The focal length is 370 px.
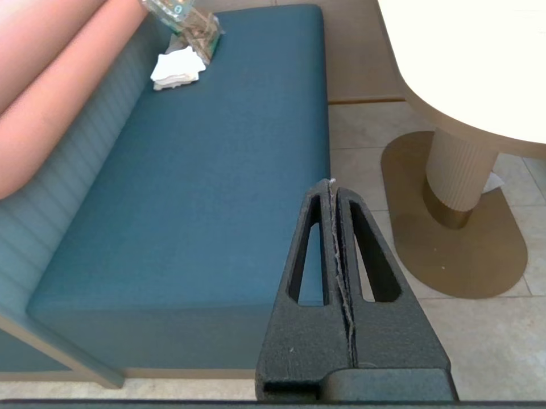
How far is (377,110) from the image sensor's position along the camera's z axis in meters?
1.618

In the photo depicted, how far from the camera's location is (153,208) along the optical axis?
745mm

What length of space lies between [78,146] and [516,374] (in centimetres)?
115.6

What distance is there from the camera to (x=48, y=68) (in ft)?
2.282

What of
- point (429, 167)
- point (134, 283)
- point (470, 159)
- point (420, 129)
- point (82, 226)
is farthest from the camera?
point (420, 129)

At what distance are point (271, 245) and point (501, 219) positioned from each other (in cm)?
90.9

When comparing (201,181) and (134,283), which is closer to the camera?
(134,283)

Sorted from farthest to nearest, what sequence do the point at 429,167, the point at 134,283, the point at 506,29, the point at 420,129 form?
the point at 420,129 > the point at 429,167 > the point at 134,283 > the point at 506,29

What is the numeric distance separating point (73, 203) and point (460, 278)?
40.03 inches

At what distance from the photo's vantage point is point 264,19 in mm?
1274

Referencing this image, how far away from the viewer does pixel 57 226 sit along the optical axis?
0.725 metres

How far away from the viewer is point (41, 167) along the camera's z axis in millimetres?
700

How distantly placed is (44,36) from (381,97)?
1.339 metres

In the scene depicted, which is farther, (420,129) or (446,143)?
(420,129)

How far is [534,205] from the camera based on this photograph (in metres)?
1.200

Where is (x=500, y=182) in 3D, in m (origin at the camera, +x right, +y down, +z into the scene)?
(0.811, -0.081, 1.268)

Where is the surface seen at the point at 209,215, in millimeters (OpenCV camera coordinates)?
(-119, 20, 711)

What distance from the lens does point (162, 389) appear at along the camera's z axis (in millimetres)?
962

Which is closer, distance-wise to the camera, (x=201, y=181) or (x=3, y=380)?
(x=201, y=181)

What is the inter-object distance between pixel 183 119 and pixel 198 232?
37.5cm

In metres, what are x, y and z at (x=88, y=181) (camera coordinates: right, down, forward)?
(-0.394, -0.049, 0.822)

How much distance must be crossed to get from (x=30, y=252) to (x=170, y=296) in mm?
268

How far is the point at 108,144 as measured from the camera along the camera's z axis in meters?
0.901
